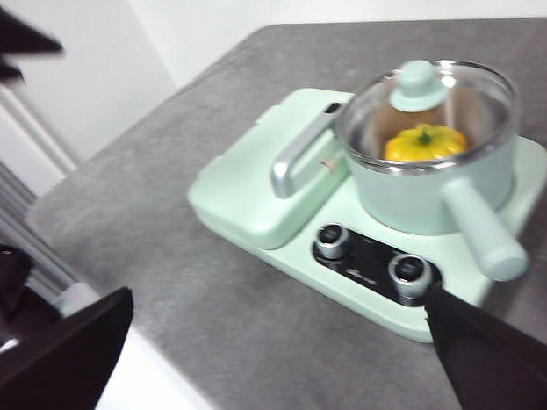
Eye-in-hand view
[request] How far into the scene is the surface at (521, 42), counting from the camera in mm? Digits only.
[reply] 634
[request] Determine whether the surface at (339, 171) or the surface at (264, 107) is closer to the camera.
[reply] surface at (339, 171)
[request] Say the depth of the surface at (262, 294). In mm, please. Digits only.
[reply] 465
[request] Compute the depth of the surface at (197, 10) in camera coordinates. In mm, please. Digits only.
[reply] 1283
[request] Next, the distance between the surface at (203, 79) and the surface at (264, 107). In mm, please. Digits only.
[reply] 287
